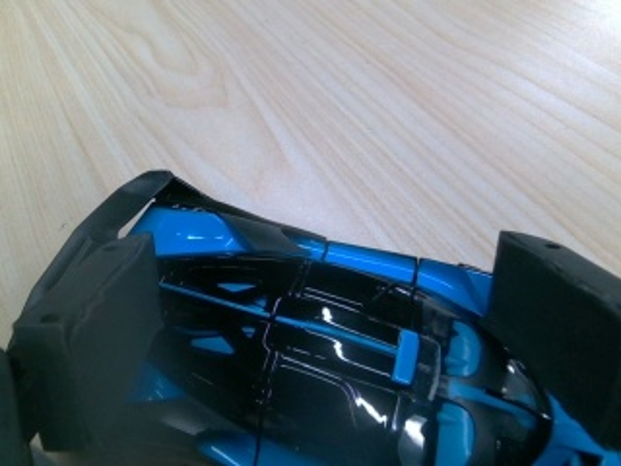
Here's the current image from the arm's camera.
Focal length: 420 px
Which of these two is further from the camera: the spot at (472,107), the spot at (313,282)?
spot at (472,107)

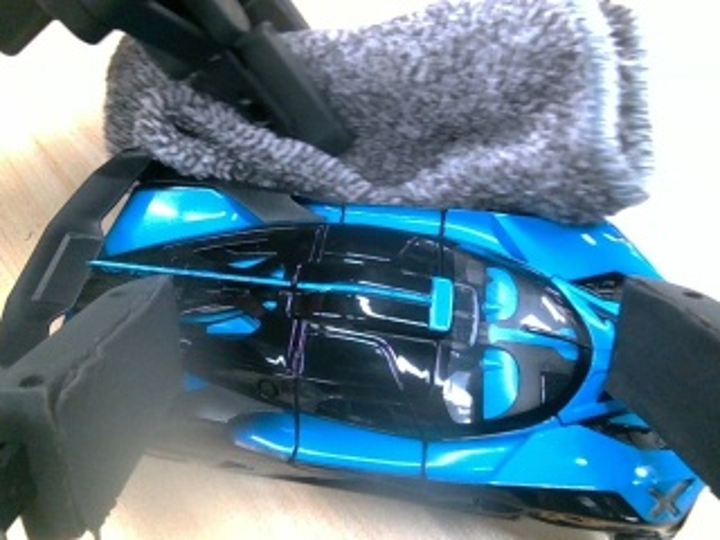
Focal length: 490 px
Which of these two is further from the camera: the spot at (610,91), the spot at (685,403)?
spot at (610,91)

